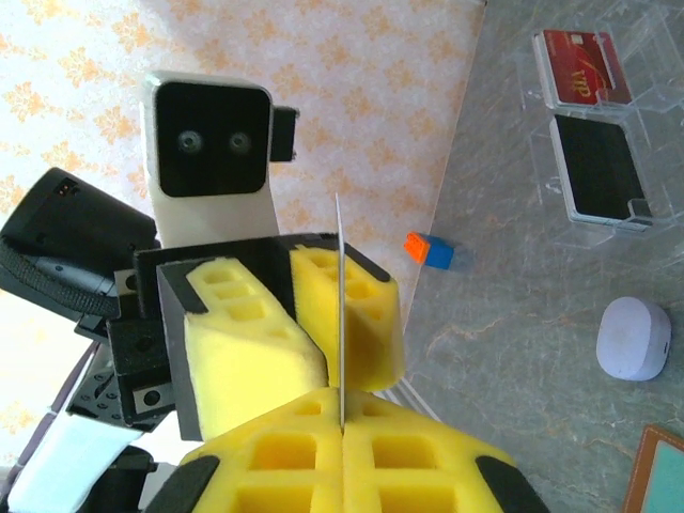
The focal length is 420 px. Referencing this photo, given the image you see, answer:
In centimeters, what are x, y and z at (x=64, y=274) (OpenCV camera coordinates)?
(-13.9, 1.0, 20.5)

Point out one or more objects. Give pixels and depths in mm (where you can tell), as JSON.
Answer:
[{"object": "clear plastic case", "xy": [594, 128]}, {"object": "red card", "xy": [577, 63], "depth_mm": 326}]

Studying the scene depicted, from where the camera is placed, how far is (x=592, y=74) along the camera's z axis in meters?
0.320

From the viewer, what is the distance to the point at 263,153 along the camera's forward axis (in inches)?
6.56

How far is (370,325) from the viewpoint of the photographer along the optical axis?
0.111m

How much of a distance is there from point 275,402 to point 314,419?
0.095 feet

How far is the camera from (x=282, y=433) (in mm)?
70

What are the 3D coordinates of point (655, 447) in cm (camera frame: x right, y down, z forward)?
(21.0, 13.2, 28.0)

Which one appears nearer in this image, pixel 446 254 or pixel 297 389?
pixel 297 389

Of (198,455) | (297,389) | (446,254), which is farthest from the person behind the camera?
(446,254)

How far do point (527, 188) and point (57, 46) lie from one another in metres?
0.693

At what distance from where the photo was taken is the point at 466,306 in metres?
0.548

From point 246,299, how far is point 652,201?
1.127 feet

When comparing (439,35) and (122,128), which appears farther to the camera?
(439,35)

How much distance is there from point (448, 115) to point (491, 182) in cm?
27.1

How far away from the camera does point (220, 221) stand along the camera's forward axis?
16.7 centimetres

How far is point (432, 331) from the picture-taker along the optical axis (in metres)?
0.624

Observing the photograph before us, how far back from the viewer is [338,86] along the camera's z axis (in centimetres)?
71.8
